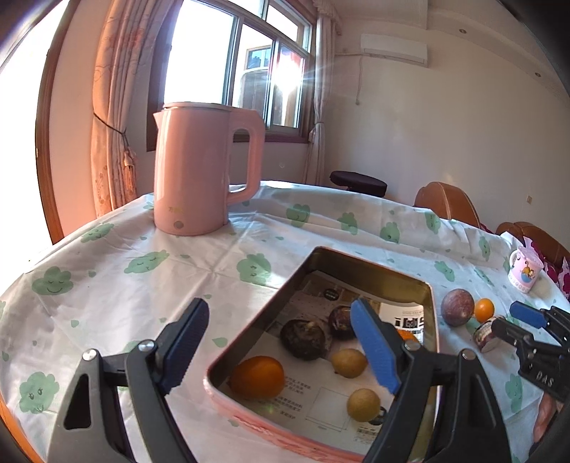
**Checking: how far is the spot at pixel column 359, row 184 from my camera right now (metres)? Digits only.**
1.90

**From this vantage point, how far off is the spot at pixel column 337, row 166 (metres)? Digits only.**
2.42

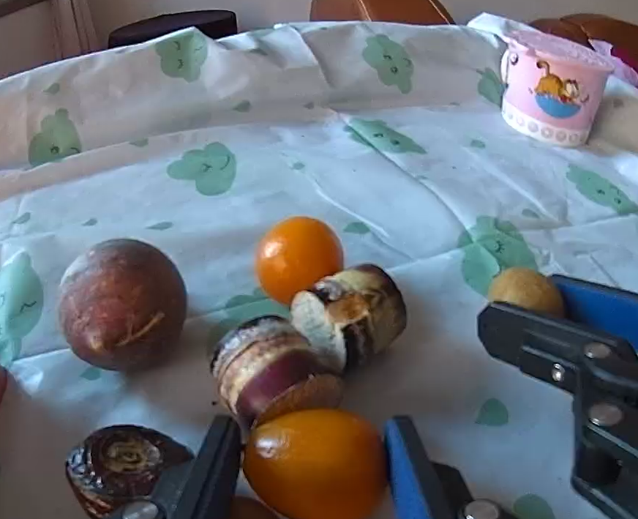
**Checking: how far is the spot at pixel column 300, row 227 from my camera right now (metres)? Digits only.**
0.18

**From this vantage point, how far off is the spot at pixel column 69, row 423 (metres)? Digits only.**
0.13

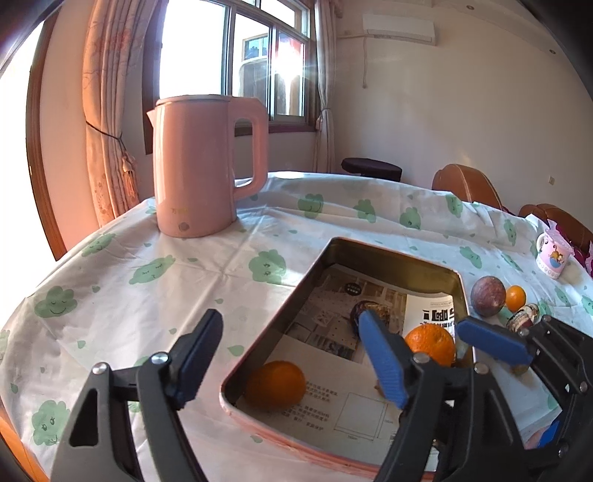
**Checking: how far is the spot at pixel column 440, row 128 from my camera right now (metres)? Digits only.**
1.71

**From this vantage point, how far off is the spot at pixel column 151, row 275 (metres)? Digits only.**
0.24

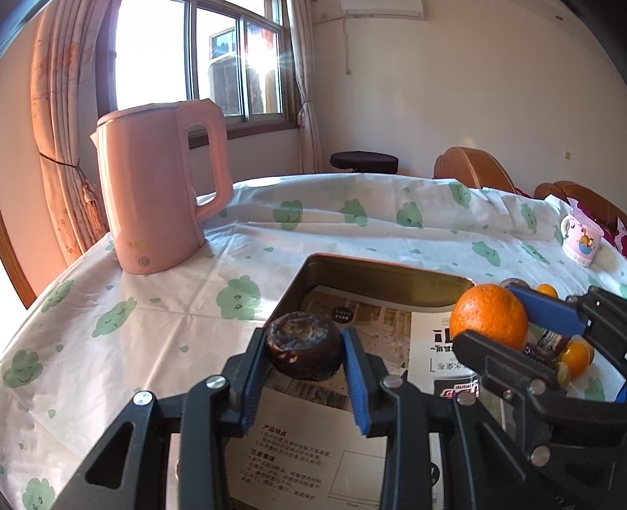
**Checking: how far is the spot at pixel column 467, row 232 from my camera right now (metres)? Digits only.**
0.35

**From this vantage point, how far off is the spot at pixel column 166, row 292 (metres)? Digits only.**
0.24

